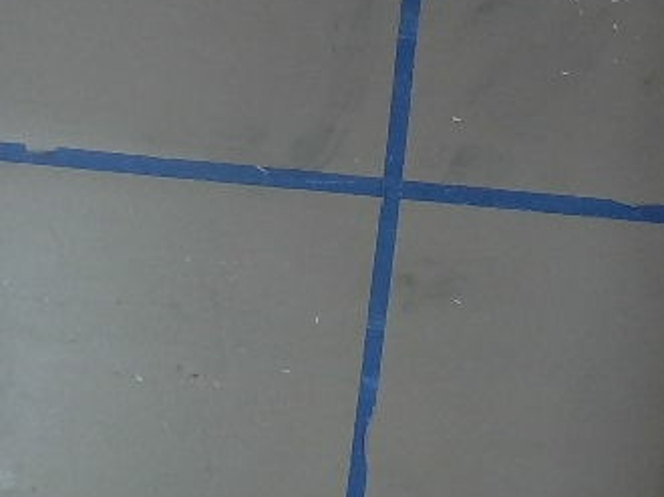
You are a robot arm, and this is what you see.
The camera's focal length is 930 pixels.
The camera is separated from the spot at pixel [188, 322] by 486 millimetres.
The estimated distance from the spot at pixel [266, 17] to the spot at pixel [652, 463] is 312 millimetres.
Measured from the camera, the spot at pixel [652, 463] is 509 millimetres away.
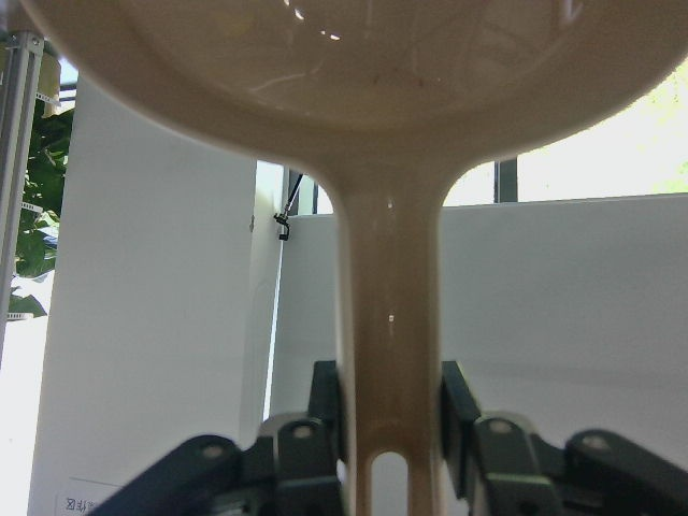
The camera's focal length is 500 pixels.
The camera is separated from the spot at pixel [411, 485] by 143 millimetres.
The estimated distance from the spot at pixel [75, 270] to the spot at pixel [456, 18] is 2172 millimetres.
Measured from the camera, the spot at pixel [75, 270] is 2020 millimetres away.
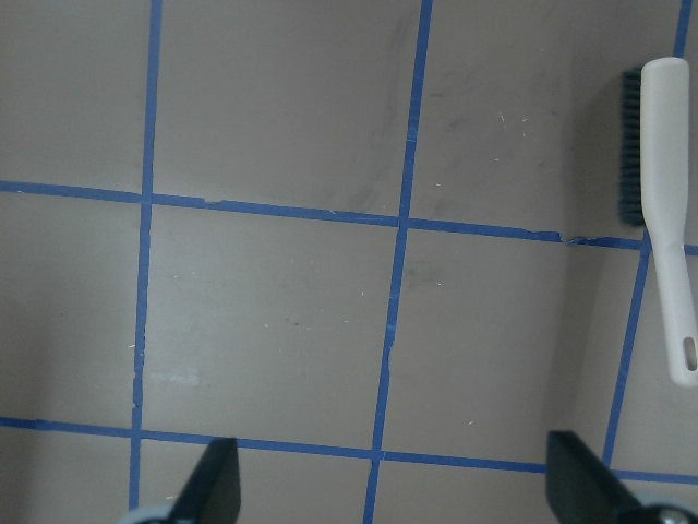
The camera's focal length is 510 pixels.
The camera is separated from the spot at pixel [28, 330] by 493 millimetres.
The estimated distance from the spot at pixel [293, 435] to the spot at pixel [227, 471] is 397 millimetres.
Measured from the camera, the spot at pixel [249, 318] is 493 millimetres away.
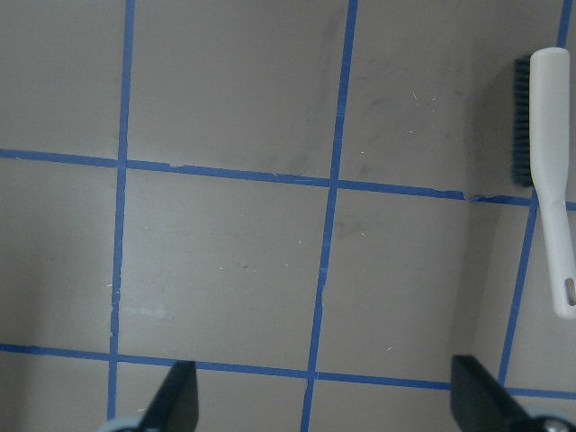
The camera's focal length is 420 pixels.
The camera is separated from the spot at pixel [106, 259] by 492 millimetres.
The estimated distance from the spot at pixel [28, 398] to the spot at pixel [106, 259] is 210 millimetres.
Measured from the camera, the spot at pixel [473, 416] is 127 millimetres away.
